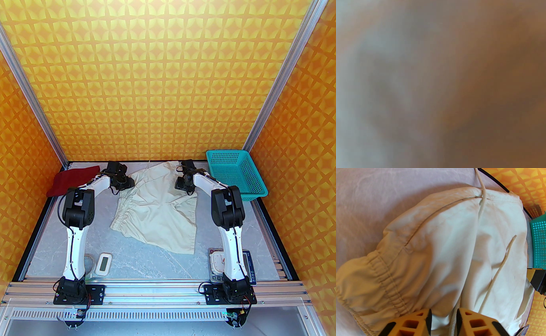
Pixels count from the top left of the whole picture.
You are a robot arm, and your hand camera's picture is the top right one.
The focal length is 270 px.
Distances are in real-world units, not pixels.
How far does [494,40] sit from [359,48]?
0.200 feet

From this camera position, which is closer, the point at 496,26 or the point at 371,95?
the point at 496,26

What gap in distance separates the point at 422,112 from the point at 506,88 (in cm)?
3.4

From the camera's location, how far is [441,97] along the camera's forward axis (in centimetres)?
10.0

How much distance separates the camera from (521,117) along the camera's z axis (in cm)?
8.9

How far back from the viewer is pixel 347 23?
0.119 meters

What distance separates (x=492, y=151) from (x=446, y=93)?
0.027 m

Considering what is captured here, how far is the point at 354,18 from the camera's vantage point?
0.117m

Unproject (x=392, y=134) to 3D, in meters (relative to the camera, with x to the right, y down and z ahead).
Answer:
(-0.021, 0.021, 0.110)

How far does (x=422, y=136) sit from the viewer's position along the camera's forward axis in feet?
0.342

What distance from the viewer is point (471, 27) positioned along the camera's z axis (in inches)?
3.76

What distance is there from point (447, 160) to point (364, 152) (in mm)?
41

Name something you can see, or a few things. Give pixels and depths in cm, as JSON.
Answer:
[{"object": "shorts", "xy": [391, 68], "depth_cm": 10.9}]

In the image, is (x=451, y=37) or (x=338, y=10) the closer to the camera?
(x=451, y=37)

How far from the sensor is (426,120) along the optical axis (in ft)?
0.338

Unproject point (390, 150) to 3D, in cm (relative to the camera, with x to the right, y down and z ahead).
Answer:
(-2.2, 2.8, 11.0)

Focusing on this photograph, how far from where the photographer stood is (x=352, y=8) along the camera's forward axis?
11.8 cm
